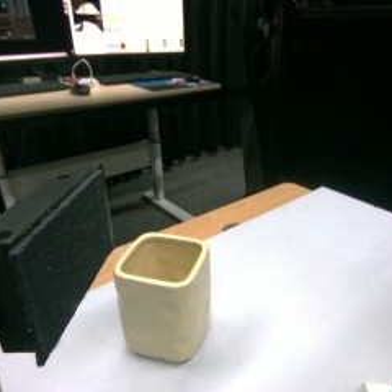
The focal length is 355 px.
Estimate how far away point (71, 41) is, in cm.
145.1
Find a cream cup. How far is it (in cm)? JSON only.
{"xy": [162, 294], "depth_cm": 32.0}
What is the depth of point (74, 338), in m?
0.393
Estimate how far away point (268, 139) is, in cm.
163.2
